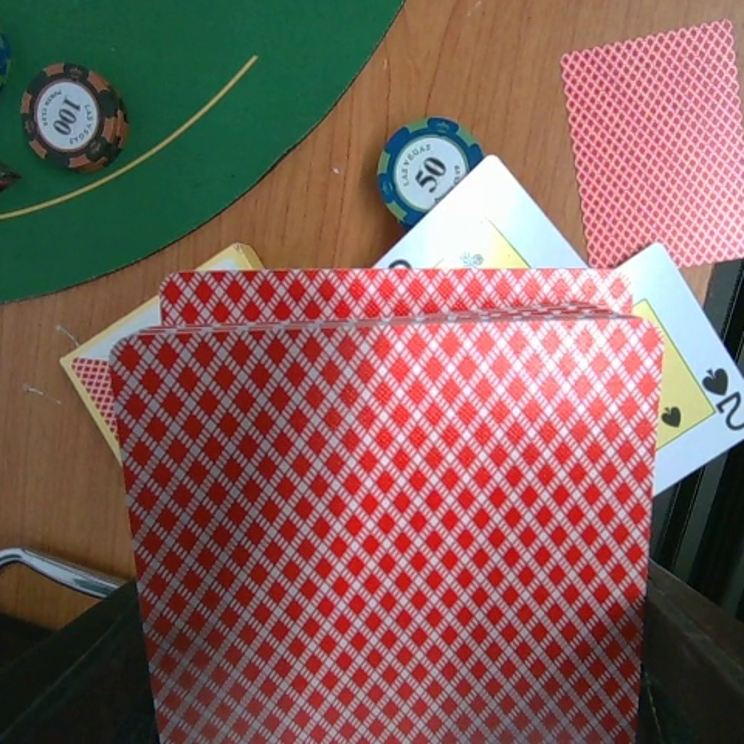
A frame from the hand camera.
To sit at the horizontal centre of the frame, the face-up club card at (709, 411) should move left.
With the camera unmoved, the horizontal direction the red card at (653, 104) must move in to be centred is left.
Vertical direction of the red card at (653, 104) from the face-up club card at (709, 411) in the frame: up
